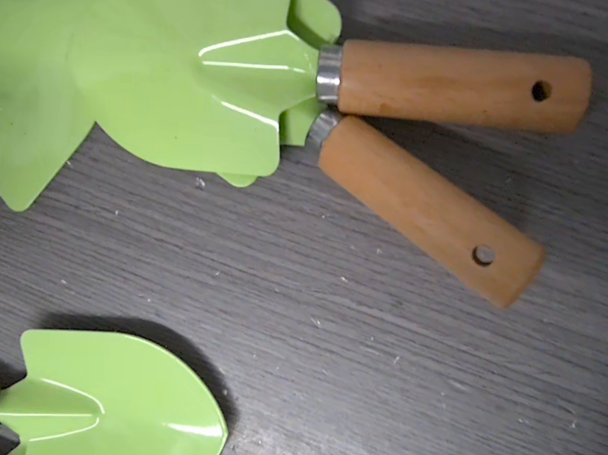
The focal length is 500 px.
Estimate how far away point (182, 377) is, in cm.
20.9
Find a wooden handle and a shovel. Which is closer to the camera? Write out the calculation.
Wooden handle: pixel (450, 226), depth ~ 15.8 cm
Shovel: pixel (111, 412), depth ~ 22.0 cm
Depths: 15.8 < 22.0
Closer: wooden handle
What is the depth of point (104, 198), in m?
0.215
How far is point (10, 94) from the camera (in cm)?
21.2
